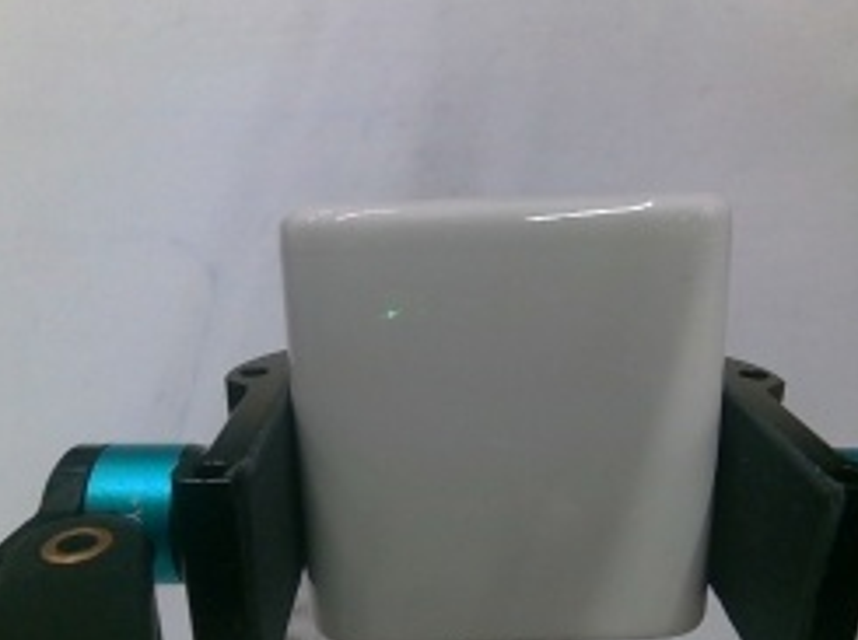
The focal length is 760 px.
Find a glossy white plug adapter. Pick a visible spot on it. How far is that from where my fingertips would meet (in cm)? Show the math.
Where the fingertips would meet: at (492, 452), depth: about 11.4 cm
Glossy white plug adapter: at (506, 323), depth: about 8.3 cm
Ahead = object depth - fingertip depth = 8.3 - 11.4 = -3.1 cm
Right of the fingertips: about -0.1 cm
Down from the fingertips: about -1.6 cm
Distance = sqrt(ahead^2 + right^2 + down^2) = sqrt((-3.1)^2 + (-0.1)^2 + (-1.6)^2) = 3.5 cm
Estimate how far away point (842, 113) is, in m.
0.318
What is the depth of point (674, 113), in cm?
32.9
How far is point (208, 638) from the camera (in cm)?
8.0
